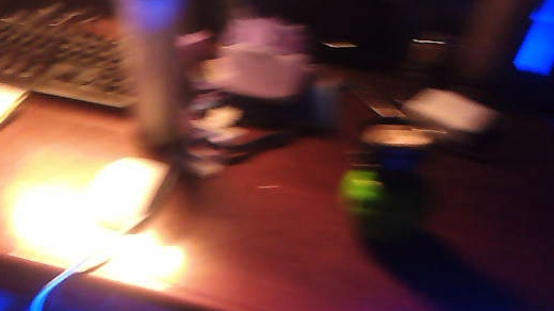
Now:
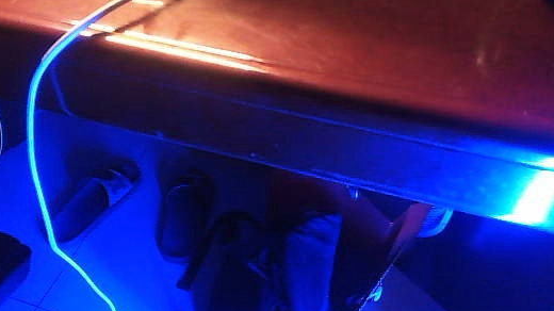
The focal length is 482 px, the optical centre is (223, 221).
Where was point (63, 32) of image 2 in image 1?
[62, 269]
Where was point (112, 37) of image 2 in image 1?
[95, 273]
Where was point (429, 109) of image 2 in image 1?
out of view
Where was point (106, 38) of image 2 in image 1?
[91, 273]
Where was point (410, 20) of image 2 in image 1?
[282, 260]
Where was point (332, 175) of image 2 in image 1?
out of view
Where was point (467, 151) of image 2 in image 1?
out of view
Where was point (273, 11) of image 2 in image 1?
[198, 250]
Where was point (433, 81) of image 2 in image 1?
[290, 310]
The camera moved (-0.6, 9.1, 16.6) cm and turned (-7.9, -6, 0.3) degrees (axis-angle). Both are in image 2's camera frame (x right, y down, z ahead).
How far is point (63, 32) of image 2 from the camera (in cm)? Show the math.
Match in image 1: (62, 269)
Lens distortion: small
Without the rotation = (62, 269) rotated by (7.9, 6, -0.3) degrees = (117, 203)
Disparity in y = 203 - 32 = 171 px
Pixels from centre = 203 - 221 = -18 px
Depth = (focal length * move down - pixels from centre * move ahead) / disparity = (482 * 9.1 - (-18) * 16.6) / 171 = (4386.2 - (-298.8)) / 171 = 4685 / 171 = 27.4 cm
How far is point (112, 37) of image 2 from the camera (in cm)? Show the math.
Match in image 1: (95, 273)
Lens distortion: small
Without the rotation = (95, 273) rotated by (7.9, 6, -0.3) degrees = (148, 206)
Disparity in y = 206 - 37 = 169 px
Pixels from centre = 206 - 221 = -15 px
Depth = (focal length * move down - pixels from centre * move ahead) / disparity = (482 * 9.1 - (-15) * 16.6) / 169 = (4386.2 - (-249)) / 169 = 4635.2 / 169 = 27.4 cm
